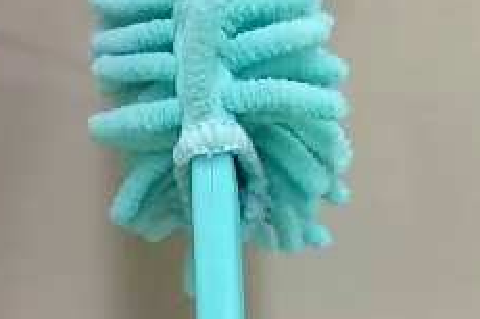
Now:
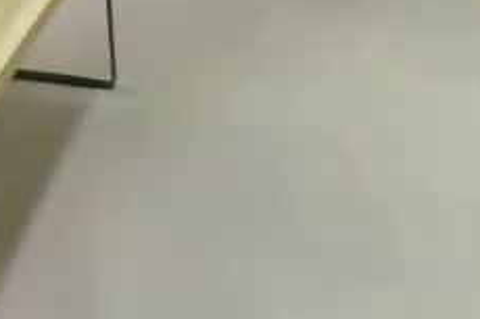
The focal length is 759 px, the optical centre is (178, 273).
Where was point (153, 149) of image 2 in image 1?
[45, 145]
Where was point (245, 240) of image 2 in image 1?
[188, 306]
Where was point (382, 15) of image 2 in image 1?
out of view
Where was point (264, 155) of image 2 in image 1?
hidden
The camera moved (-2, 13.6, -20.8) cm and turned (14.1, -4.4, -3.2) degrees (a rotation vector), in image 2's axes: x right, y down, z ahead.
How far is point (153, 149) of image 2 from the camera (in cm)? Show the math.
Match in image 1: (45, 145)
Lens distortion: small
Without the rotation = (45, 145) rotated by (-14.1, 4.4, 3.2) degrees = (108, 328)
Parallax in y = 328 - 149 = 179 px
Pixels from centre = 328 - 273 = 55 px
Depth = (focal length * move down - pixels from centre * move ahead) / parallax = (759 * 13.6 - 55 * (-20.8)) / 179 = (10322.4 - (-1144)) / 179 = 11466.4 / 179 = 64.1 cm
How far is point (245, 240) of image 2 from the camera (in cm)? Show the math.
Match in image 1: (188, 306)
Lens distortion: small
Without the rotation = (188, 306) rotated by (-14.1, 4.4, 3.2) degrees = (241, 502)
Parallax in y = 502 - 240 = 262 px
Pixels from centre = 502 - 273 = 229 px
Depth = (focal length * move down - pixels from centre * move ahead) / parallax = (759 * 13.6 - 229 * (-20.8)) / 262 = (10322.4 - (-4763.2)) / 262 = 15085.6 / 262 = 57.6 cm
